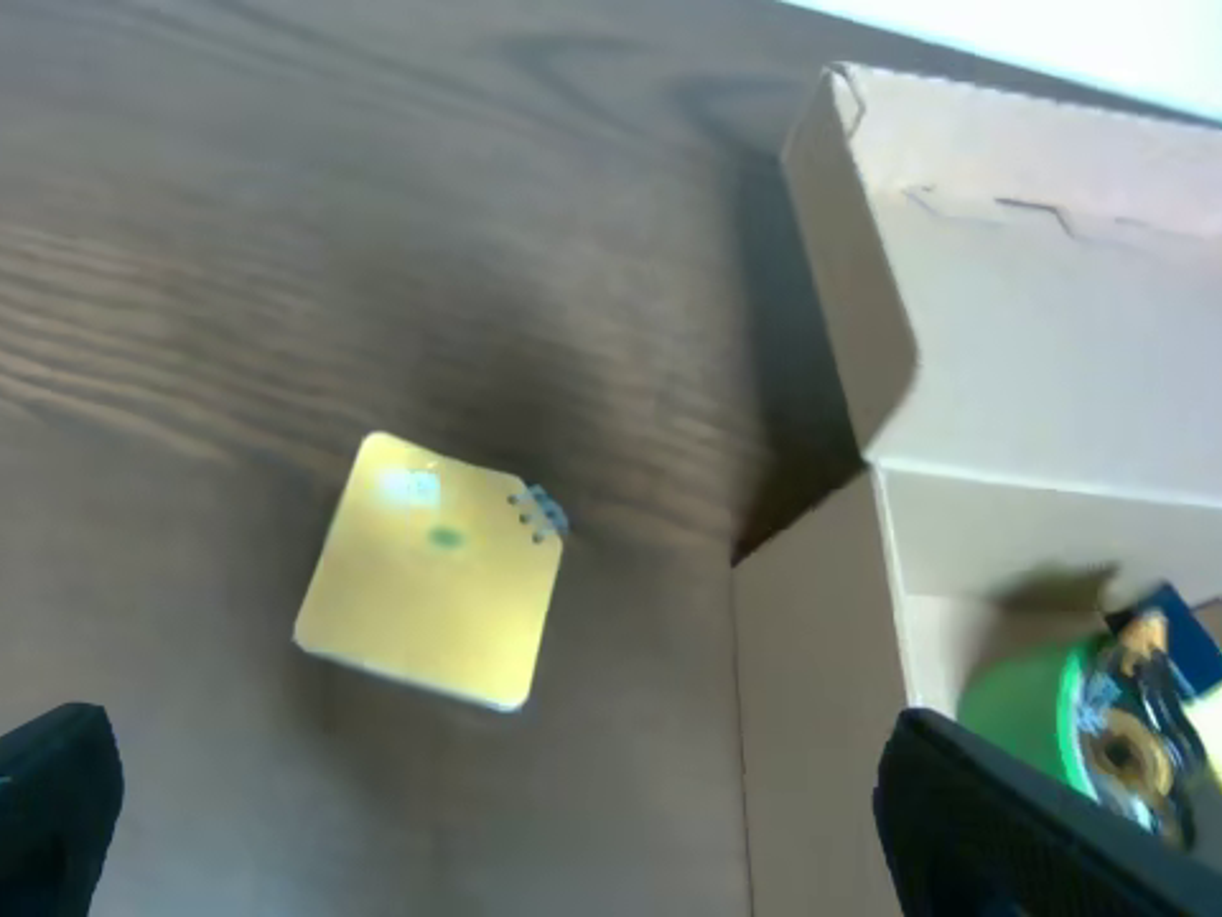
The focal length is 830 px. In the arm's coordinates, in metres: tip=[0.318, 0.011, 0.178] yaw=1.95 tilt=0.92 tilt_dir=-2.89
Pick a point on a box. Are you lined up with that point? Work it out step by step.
Box: pixel (1055, 243)
Where the gripper would land if it went straight down: (387, 818)
Error right in the image ≈ 0.217 m
Error up in the image ≈ 0.186 m
Image right, in the arm's axes = (cos(yaw), sin(yaw)) = (cos(1.95), sin(1.95)) = (-0.370, 0.929)
Image up, in the arm's axes = (-sin(yaw), cos(yaw)) = (-0.929, -0.370)
Move = error right × image right + error up × image up = 0.217 × (-0.370, 0.929) + 0.186 × (-0.929, -0.370) = (-0.253, 0.133) m
New position = tip + move = (0.318, 0.011) + (-0.253, 0.133) = (0.065, 0.144) m
Length of the move = √((-0.253)² + 0.133²) = 0.286 m
Lined up (within 0.02 m)? 0.286 ≥ 0.02, so no
